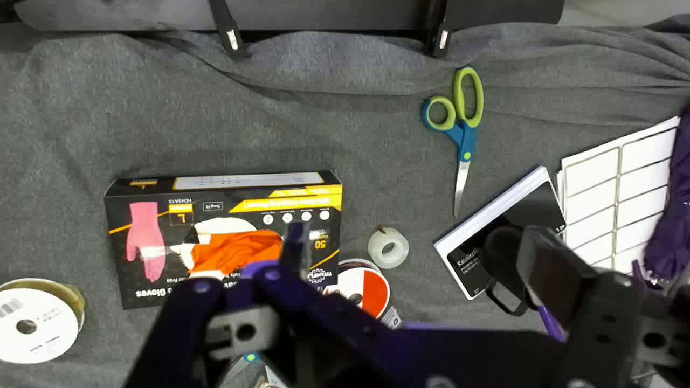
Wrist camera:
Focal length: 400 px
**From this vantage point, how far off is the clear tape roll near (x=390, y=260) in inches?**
22.5 in

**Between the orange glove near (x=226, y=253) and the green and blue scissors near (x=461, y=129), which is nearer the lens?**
the orange glove

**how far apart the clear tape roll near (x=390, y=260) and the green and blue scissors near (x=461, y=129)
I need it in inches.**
8.1 in

